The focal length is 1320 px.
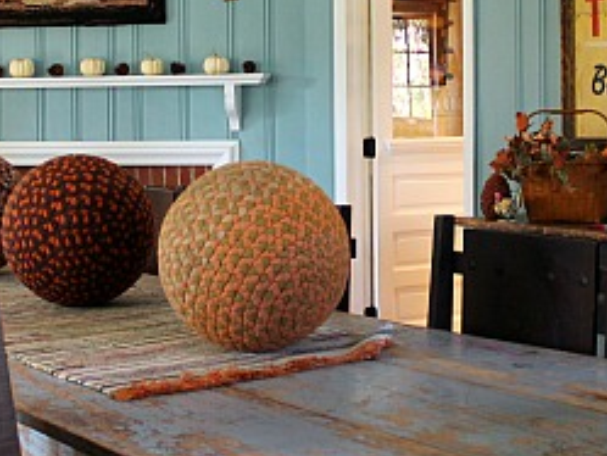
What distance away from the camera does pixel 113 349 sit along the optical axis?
2.03m

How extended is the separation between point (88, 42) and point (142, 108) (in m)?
0.40

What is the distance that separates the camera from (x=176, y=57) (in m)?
5.96

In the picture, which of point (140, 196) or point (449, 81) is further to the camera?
point (449, 81)

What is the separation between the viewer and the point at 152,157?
5.99 meters

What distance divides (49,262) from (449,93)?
157 inches

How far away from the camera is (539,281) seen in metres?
2.37

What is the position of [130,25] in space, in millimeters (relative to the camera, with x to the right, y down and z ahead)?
(-787, -920, 5991)

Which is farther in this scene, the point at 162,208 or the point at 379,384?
the point at 162,208

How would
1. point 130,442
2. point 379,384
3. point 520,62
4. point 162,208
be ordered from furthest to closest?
point 520,62
point 162,208
point 379,384
point 130,442

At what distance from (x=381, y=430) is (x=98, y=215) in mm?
901

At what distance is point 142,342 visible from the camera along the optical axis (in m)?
2.09

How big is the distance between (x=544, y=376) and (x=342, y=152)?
149 inches

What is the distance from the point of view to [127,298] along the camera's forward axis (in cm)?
256

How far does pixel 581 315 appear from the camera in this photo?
7.47 feet

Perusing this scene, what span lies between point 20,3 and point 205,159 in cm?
112

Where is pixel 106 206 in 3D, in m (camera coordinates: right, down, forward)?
(-0.34, -0.04, 2.30)

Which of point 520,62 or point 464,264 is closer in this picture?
point 464,264

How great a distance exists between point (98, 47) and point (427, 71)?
59.4 inches

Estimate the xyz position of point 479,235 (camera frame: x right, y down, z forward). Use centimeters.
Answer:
(33, 1, 251)

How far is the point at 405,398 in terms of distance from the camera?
5.65 ft

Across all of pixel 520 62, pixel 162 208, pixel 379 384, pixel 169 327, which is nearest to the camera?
pixel 379 384

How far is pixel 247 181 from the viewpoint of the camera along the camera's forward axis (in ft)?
6.23
